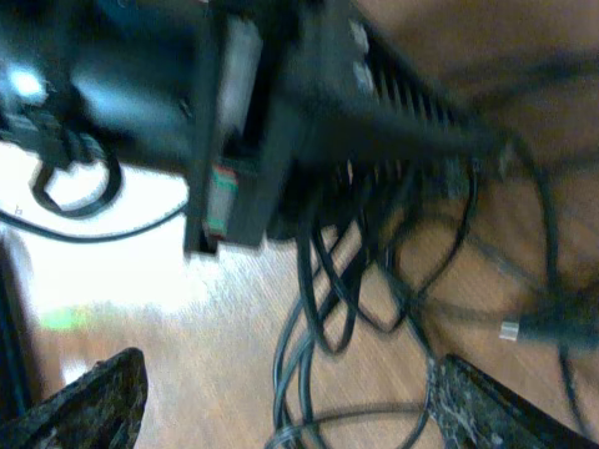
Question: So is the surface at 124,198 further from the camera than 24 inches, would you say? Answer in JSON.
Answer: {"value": false}

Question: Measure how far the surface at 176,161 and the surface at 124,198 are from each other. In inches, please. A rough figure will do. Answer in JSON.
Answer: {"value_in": 8}

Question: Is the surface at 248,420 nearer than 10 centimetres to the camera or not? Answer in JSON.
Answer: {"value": false}

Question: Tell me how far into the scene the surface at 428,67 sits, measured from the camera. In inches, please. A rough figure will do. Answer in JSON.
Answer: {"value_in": 8}

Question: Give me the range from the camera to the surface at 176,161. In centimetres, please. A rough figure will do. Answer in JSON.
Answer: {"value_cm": 12}

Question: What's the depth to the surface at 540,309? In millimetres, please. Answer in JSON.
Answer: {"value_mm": 157}

